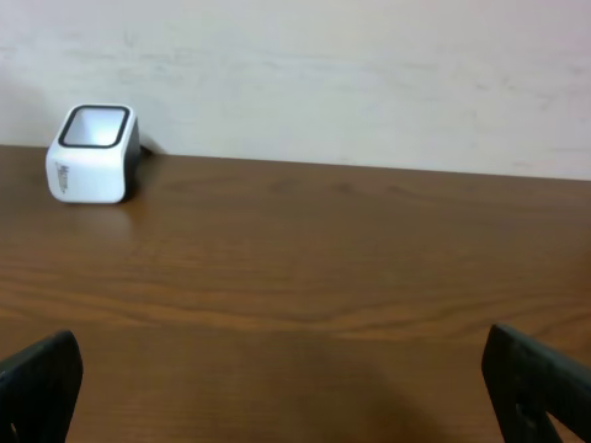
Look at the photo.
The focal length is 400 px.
- depth offset pixel column 571, row 187 relative to pixel column 528, row 240: 139 mm
- distance from camera to pixel column 526, row 44: 543 mm
- farther of pixel column 28, row 83 and pixel column 341, row 249: pixel column 28, row 83
